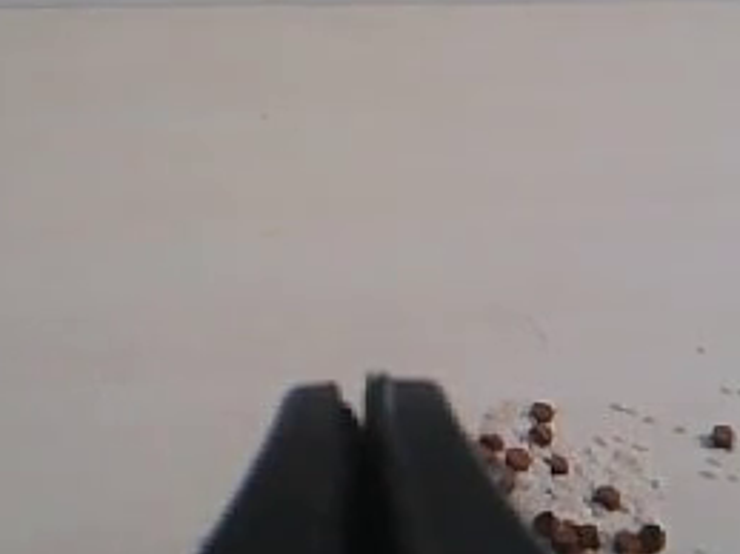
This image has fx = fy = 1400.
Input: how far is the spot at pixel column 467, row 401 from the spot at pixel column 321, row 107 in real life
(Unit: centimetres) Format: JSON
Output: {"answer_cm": 21.3}
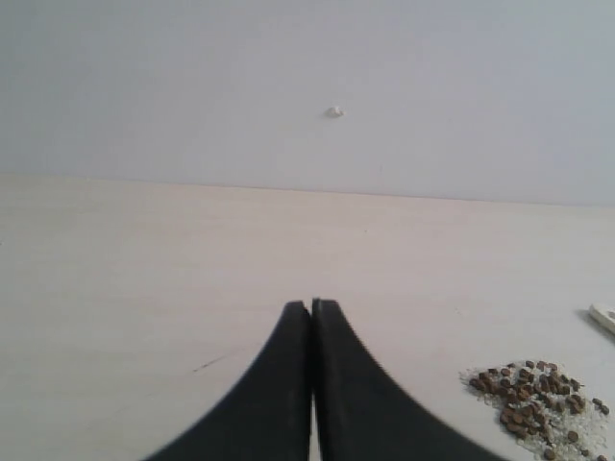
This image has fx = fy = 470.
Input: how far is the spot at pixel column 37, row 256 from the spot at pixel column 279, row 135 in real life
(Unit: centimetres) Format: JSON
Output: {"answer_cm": 35.1}
